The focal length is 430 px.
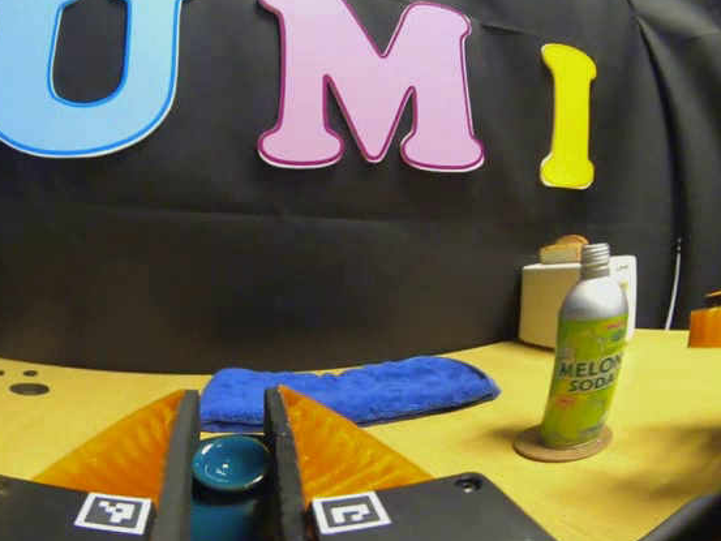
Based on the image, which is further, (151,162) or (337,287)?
(337,287)

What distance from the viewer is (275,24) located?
19.10 inches

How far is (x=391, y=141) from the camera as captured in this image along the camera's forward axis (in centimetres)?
58.4

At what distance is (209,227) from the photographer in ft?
1.678

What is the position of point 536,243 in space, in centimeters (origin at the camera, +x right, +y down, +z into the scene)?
(34.0, -4.2, 73.9)

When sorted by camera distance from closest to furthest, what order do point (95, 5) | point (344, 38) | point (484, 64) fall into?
point (95, 5)
point (344, 38)
point (484, 64)

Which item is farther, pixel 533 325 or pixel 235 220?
pixel 533 325

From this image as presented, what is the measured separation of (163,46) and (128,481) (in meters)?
0.563

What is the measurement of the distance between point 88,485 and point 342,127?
22.18 inches

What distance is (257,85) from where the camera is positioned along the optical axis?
1.620 feet

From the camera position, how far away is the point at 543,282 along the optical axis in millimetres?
711

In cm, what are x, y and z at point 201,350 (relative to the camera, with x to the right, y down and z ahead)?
(-21.8, 13.6, 55.2)

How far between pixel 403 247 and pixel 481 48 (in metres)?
0.430

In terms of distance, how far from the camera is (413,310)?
66.4 centimetres

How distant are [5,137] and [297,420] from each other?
1.774ft

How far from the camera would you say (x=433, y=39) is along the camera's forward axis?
58.4cm

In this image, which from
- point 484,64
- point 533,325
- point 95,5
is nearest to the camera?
point 95,5

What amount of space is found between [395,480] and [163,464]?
2.32 inches

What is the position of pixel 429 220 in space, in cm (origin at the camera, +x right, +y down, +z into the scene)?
(11.0, -8.3, 63.7)

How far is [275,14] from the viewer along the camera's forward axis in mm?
482

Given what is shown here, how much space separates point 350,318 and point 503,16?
70.0cm

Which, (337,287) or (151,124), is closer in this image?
(151,124)

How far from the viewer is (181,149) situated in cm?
47.0
